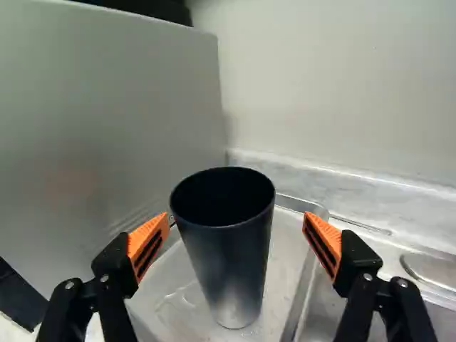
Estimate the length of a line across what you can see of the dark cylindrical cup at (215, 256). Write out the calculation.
Actual size ≈ 14.4 cm
Edge pixels: (209, 306), (226, 167)
Apparent size = √((226 − 209)² + (306 − 167)²) = 140 px
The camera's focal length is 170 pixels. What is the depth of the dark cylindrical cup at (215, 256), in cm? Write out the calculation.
Depth = focal length × actual size / apparent size = 170 × 14.4 / 140 = 17.5 cm
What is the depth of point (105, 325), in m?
0.080
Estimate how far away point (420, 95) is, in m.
0.240
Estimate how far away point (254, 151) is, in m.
0.421
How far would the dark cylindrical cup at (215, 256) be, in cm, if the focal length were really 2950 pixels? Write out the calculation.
Depth = focal length × actual size / apparent size = 2950 × 14.4 / 140 = 303.4 cm
